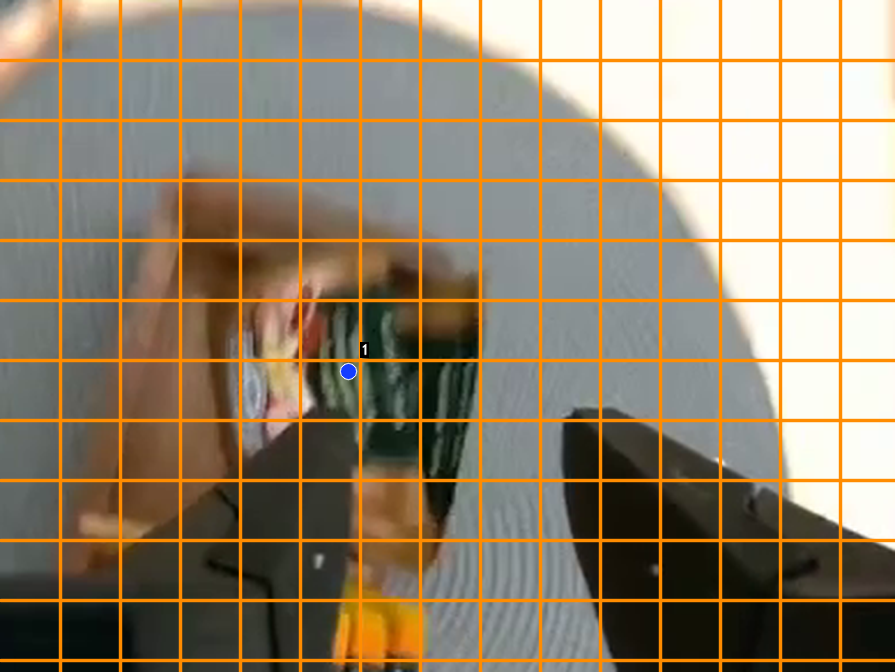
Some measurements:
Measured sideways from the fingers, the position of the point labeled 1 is 0.8 inches to the left.
